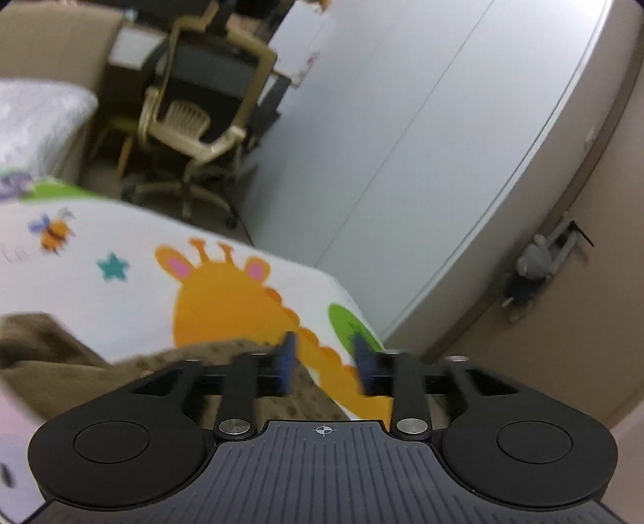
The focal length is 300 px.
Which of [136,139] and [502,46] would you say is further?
[136,139]

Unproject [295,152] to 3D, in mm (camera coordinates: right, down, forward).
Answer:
(-129, -516, 1293)

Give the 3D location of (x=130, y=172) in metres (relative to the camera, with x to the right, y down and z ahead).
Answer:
(-1.011, -0.495, 1.286)

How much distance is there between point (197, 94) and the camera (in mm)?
993

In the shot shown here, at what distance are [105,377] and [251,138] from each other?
40.22 inches

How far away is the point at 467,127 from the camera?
0.709 metres

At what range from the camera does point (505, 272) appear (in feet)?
3.318

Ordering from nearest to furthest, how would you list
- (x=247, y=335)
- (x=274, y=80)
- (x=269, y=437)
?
(x=269, y=437) < (x=247, y=335) < (x=274, y=80)

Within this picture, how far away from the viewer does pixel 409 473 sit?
1.81 inches

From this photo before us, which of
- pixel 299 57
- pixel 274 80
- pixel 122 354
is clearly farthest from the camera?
pixel 299 57

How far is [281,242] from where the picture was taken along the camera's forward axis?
1.318 m

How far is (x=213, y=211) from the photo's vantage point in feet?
4.888

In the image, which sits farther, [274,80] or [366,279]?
[274,80]

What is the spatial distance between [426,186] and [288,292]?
22.02 inches

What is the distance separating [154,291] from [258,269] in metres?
0.172

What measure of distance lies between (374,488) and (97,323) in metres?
0.319

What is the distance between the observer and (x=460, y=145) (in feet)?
2.393

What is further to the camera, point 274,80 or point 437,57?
point 274,80

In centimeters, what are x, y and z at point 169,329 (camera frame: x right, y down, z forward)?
(-17.1, 6.8, 29.8)

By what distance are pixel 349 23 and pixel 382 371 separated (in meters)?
1.551

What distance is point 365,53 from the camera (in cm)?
100.4

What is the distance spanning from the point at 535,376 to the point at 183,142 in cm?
156.3

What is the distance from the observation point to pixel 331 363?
1.275 feet
